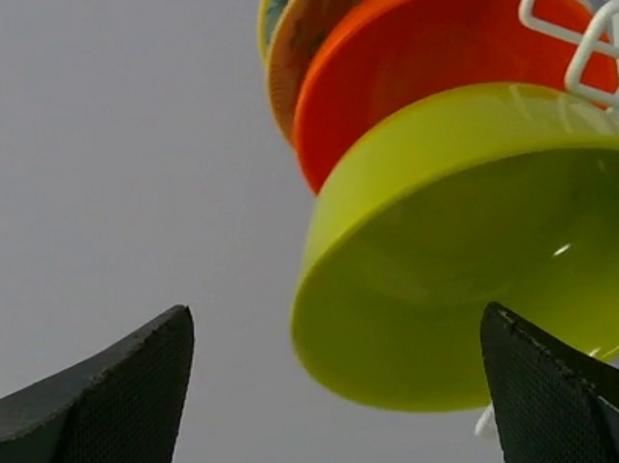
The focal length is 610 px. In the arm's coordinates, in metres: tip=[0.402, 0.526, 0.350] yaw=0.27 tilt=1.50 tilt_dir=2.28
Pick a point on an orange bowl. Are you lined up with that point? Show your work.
Orange bowl: pixel (439, 31)
Spot straight below the gripper: (337, 310)
Offset right in the image ~ -0.014 m (measured in the arm's xy plane; from this camera angle, the point appears right of the landing spot)
Offset up in the image ~ 0.090 m
Image right, in the arm's axes = (cos(yaw), sin(yaw)) = (cos(0.27), sin(0.27)) = (0.964, 0.267)
Image up, in the arm's axes = (-sin(yaw), cos(yaw)) = (-0.267, 0.964)
Move = offset right * image right + offset up * image up = -0.014 * (0.964, 0.267) + 0.090 * (-0.267, 0.964) = (-0.038, 0.083) m
New position = tip + move = (0.402, 0.526) + (-0.038, 0.083) = (0.364, 0.609) m
Length of the move = sqrt((-0.038)**2 + 0.083**2) = 0.091 m
Lined up (within 0.02 m)? 0.091 >= 0.02, so no
